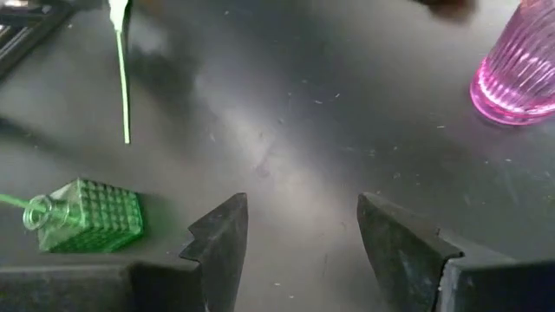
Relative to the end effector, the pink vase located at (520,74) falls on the right.
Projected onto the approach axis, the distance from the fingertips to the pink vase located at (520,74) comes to 10 cm.
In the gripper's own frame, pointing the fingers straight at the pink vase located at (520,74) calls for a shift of 15 cm right and 4 cm up.
